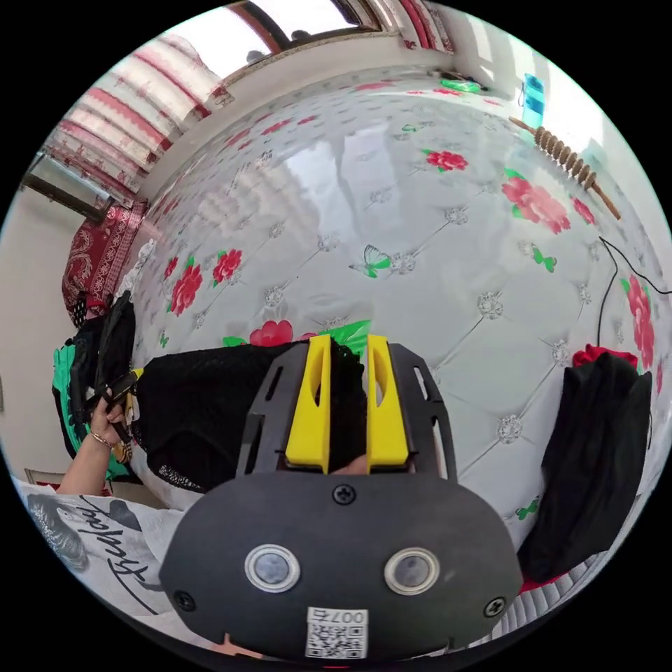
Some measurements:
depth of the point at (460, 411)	20 centimeters
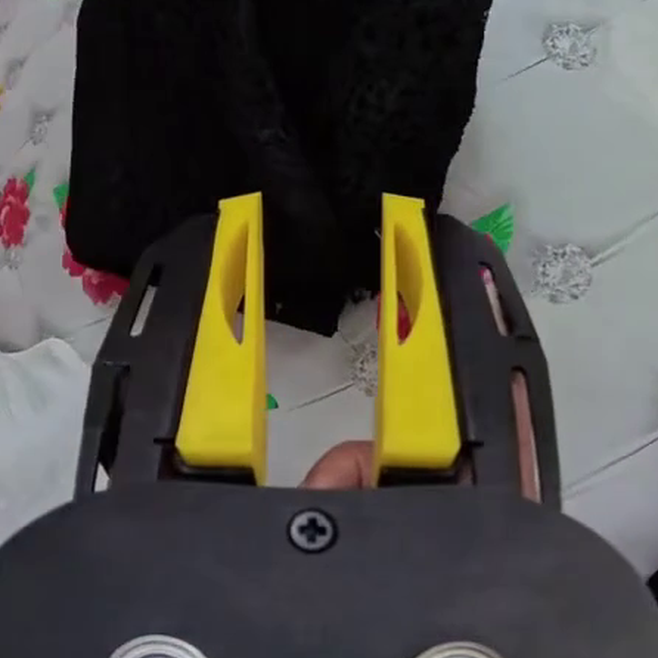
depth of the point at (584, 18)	20 centimeters
